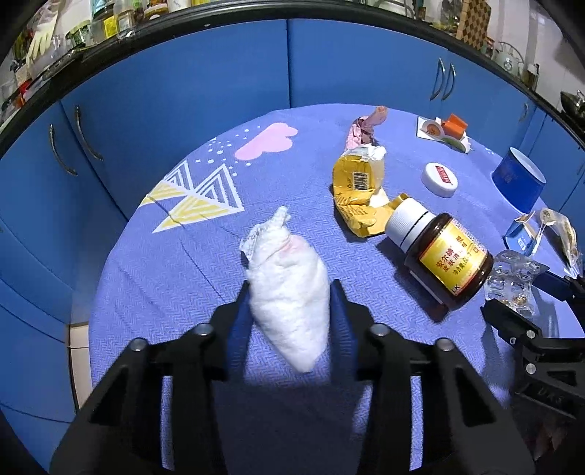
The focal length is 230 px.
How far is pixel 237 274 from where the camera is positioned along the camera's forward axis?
0.438 ft

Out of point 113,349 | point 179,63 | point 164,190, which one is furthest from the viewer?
point 179,63

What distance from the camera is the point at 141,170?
0.32 meters

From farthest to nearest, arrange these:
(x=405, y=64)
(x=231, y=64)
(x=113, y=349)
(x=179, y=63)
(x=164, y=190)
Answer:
(x=405, y=64)
(x=231, y=64)
(x=179, y=63)
(x=164, y=190)
(x=113, y=349)

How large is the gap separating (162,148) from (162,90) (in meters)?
0.10

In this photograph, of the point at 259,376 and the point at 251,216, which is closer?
the point at 259,376

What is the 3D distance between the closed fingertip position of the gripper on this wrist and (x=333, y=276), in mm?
27

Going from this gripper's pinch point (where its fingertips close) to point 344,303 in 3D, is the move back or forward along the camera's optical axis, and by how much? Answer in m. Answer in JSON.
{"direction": "back", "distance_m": 0.032}

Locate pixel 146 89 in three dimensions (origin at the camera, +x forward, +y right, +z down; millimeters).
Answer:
(219, -206, -206)

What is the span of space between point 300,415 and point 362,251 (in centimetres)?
10.6

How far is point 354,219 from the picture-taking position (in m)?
0.14

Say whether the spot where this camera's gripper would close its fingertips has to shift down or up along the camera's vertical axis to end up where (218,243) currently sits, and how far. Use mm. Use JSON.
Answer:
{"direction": "up", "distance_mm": 29}

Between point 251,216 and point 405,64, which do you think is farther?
point 405,64

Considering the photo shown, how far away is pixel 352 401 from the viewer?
0.09 metres

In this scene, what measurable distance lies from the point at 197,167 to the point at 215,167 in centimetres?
1.9

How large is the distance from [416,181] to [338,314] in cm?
16.0

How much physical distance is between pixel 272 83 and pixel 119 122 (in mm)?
246

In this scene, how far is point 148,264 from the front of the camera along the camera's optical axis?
136 mm

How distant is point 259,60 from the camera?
25.3 cm

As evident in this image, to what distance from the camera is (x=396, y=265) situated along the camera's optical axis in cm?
13.7

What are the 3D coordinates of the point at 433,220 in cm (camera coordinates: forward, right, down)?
(10.6, 7.7, -0.8)

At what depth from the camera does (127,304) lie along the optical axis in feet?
0.38

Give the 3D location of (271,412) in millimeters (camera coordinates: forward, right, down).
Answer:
(86, -10, 88)

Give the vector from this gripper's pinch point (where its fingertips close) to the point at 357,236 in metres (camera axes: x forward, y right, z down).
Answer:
(0.015, 0.044, -0.034)

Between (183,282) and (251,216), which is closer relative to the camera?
(183,282)

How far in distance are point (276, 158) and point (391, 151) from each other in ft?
0.41

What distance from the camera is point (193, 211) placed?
0.17 m
